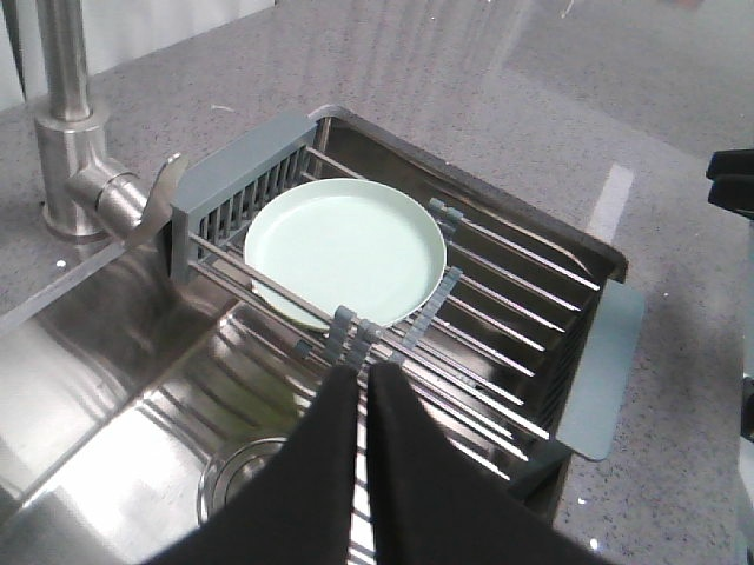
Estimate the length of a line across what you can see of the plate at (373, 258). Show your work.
Actual size ≈ 17.8 cm
Endpoints: (274, 199), (432, 293)
Size in the image = √((432 - 274)² + (293 - 199)²) = 184 px
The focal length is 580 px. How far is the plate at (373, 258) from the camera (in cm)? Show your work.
Distance = focal length × actual size / size in the image = 580 × 17.8 / 184 = 56.1 cm
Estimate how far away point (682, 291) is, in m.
0.537
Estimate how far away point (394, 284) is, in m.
0.534
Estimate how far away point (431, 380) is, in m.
0.602
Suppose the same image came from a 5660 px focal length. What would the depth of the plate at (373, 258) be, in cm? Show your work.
Distance = focal length × actual size / size in the image = 5660 × 17.8 / 184 = 547.5 cm
